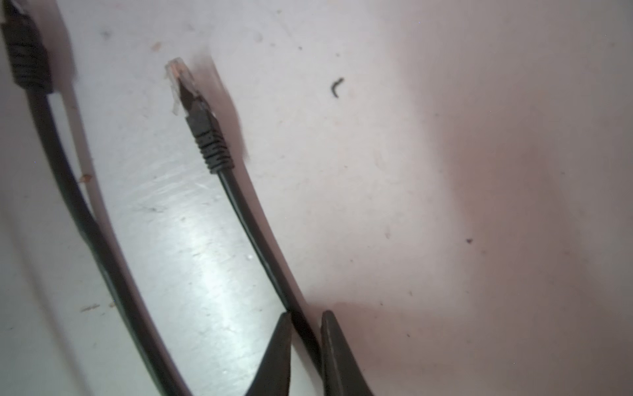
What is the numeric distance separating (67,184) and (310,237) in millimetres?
112

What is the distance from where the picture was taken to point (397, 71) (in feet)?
0.304

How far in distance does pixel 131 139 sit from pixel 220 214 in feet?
0.171

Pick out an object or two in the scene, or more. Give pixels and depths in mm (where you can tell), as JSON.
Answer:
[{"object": "plug", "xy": [186, 89], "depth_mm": 95}, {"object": "black cable", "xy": [253, 233]}]

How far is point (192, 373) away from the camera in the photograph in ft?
0.338

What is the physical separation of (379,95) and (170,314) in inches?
5.17

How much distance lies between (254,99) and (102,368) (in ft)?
0.457

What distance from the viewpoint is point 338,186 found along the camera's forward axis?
96mm

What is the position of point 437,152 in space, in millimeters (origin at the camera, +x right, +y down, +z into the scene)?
(56, -18, 93)

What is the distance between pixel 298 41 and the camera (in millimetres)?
95

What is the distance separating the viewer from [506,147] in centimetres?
9.1

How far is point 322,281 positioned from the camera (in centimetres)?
9.8

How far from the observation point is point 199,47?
9.8cm

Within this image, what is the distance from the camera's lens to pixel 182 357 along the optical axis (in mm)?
103

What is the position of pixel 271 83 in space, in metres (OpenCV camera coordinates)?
(-0.014, -0.046, 0.096)
